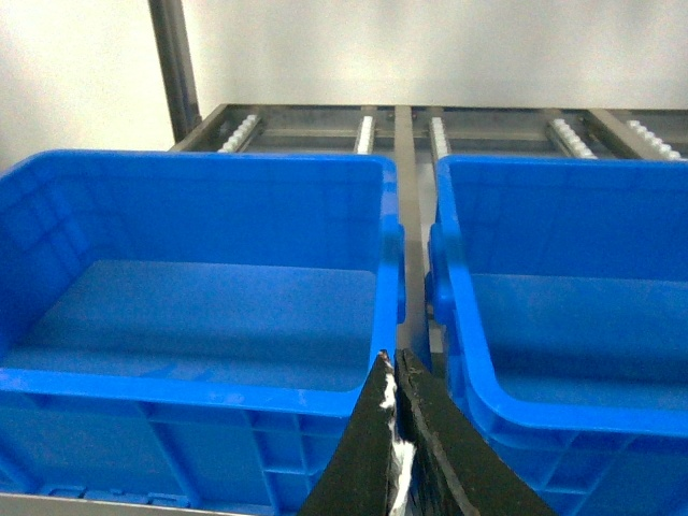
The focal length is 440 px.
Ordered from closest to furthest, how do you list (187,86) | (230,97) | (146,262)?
(146,262) → (187,86) → (230,97)

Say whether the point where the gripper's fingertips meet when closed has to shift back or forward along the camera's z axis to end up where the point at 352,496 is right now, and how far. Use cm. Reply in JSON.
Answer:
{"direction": "back", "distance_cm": 3.9}

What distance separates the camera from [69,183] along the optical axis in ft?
1.681

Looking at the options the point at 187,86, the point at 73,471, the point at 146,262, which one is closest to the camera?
the point at 73,471

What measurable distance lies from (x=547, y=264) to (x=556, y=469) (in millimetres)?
334

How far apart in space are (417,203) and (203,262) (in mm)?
313

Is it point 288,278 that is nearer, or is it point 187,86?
point 288,278

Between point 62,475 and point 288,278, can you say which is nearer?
point 62,475

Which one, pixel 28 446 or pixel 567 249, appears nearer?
pixel 28 446

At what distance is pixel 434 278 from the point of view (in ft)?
1.153

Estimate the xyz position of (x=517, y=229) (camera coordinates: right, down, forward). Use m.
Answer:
(0.190, -0.048, 0.507)

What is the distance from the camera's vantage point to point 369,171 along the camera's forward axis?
0.467 metres

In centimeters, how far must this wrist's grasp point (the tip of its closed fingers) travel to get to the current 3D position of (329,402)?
13.6

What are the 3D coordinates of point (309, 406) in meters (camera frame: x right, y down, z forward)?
(-0.023, 0.070, 0.224)

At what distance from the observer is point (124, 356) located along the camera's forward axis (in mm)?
471

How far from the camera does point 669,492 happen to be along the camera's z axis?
0.261m

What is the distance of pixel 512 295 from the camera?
20.59 inches

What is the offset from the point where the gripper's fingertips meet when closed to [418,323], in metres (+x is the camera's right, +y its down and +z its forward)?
(0.059, 0.033, 0.357)

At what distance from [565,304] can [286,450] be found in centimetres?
39.0

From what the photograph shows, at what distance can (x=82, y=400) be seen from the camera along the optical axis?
24.5 cm

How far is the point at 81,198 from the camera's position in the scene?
52.5 centimetres

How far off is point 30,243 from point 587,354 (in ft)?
2.073

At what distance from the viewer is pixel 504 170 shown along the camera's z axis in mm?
460

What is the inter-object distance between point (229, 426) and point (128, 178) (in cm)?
37.9

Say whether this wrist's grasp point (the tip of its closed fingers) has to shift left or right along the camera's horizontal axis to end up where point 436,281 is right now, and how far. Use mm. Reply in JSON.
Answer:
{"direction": "right", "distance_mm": 56}

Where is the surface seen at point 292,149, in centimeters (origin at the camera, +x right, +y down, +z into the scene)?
(-14.8, -29.1, 104.6)

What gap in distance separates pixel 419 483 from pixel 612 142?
1024 mm
